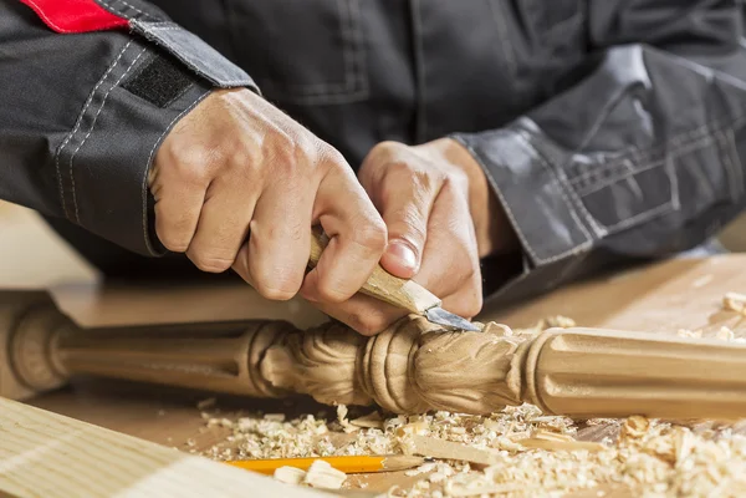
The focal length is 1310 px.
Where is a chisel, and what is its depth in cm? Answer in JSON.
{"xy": [398, 291], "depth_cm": 63.4}
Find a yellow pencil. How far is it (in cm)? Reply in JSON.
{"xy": [335, 462], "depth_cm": 60.7}
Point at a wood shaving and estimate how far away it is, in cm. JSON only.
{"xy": [323, 476], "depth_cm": 59.6}
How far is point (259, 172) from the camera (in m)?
0.64
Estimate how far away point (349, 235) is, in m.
0.62
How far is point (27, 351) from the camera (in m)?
0.79
